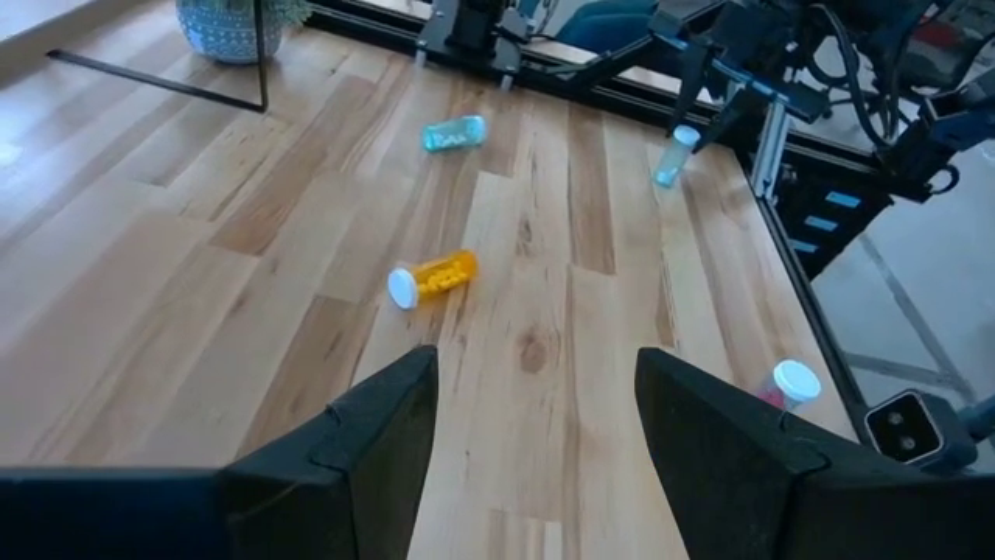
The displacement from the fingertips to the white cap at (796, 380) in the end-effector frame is 17 centimetres to the right, 11 centimetres down and 17 centimetres forward.
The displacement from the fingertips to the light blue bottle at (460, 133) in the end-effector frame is 5 centimetres to the left, 3 centimetres up and 42 centimetres forward.
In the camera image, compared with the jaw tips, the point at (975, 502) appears lower.
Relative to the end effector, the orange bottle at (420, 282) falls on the left.
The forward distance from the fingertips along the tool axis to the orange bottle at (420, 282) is 23 centimetres.
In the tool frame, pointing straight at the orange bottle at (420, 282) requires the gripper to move down.
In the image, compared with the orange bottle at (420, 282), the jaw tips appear lower.
